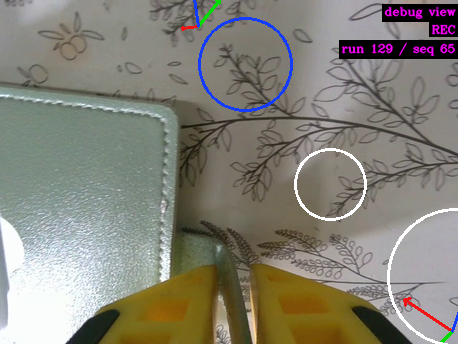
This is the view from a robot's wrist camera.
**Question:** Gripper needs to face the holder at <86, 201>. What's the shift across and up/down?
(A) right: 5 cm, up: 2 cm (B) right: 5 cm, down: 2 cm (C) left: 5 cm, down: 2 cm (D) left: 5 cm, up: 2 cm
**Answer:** D

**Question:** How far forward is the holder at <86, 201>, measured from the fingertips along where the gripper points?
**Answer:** 1 cm.

